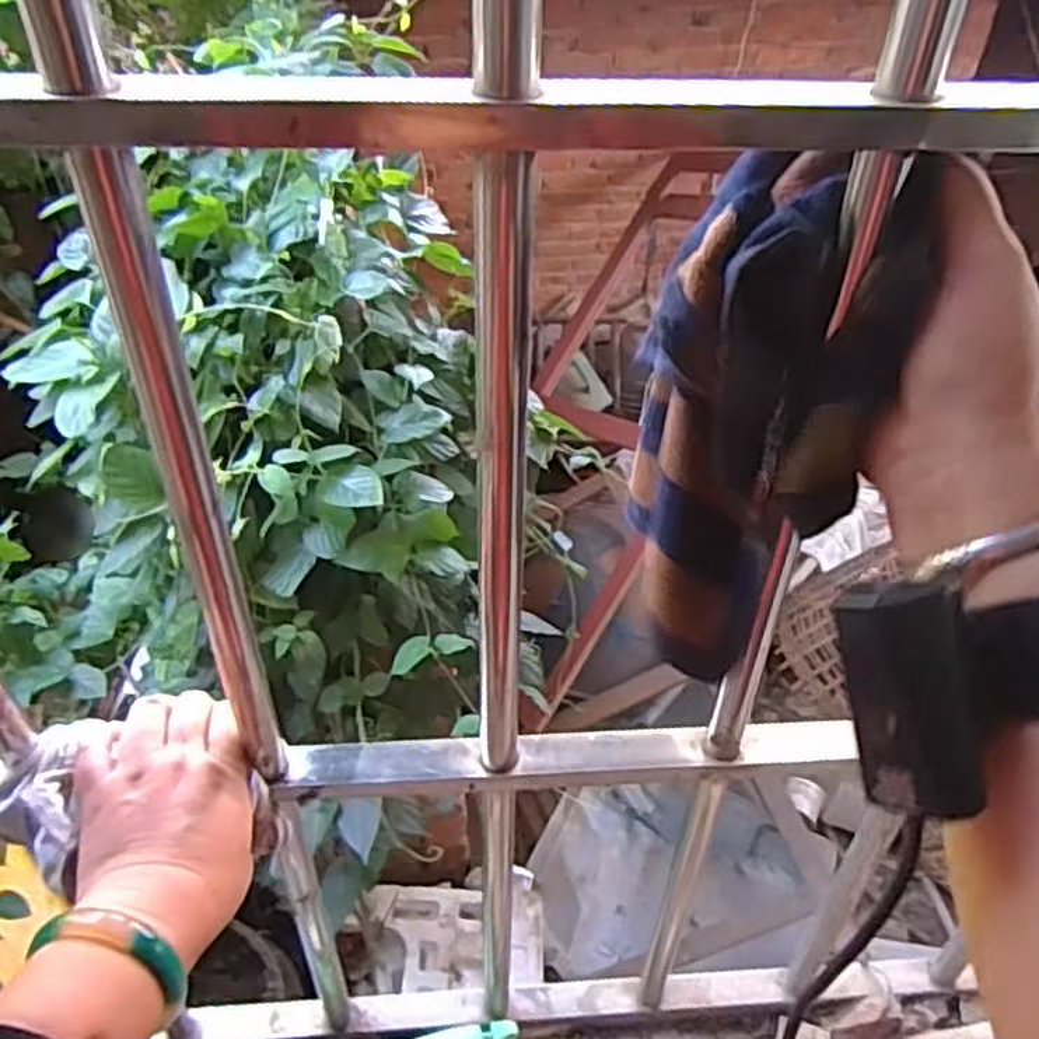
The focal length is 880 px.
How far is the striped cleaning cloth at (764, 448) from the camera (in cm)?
33.6
